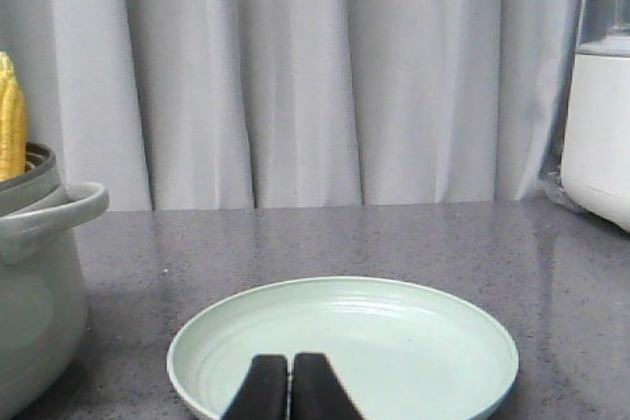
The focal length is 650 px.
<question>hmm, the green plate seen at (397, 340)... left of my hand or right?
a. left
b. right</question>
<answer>b. right</answer>
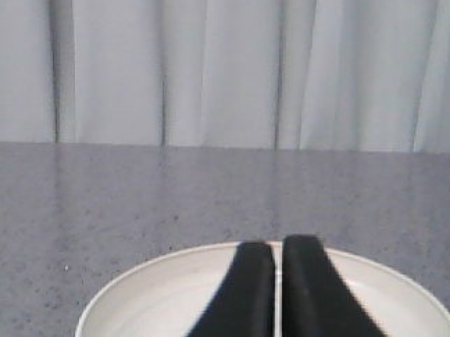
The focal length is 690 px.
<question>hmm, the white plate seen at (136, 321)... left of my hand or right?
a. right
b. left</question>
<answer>b. left</answer>
